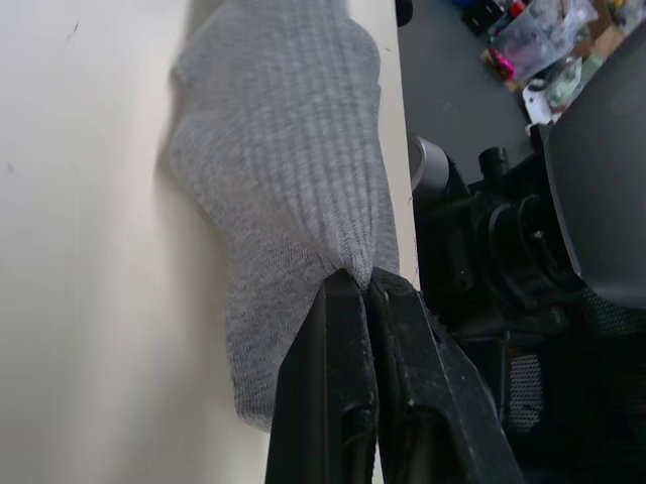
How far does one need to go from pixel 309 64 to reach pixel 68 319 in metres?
0.105

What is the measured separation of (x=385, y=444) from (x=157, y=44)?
172 mm

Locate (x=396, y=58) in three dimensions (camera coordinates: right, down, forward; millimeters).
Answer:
(47, -117, 255)

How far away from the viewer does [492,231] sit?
0.862ft

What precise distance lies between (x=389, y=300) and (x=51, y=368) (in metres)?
0.100

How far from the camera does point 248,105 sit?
121 mm

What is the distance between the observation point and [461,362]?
0.065 m

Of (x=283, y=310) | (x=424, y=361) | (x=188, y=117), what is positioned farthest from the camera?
(x=188, y=117)

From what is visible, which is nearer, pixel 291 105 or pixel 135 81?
pixel 291 105

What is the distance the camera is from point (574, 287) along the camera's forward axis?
0.781 ft

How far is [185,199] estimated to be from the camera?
0.144 m

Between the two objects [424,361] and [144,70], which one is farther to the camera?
[144,70]

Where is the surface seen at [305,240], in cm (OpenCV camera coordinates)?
(-0.4, 0.0, 9.5)

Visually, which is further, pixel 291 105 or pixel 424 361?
pixel 291 105

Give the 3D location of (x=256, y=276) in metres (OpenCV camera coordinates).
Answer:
(-0.019, 0.010, 0.115)

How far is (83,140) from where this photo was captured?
13.8 cm

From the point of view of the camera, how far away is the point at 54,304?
0.117 m

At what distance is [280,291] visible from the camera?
0.353 ft

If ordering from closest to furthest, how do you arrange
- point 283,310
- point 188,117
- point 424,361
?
point 424,361 → point 283,310 → point 188,117

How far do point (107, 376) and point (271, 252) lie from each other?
0.203 feet

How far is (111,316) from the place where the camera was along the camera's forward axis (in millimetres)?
122

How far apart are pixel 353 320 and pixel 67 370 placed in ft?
0.305

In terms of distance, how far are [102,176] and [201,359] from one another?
0.233 feet
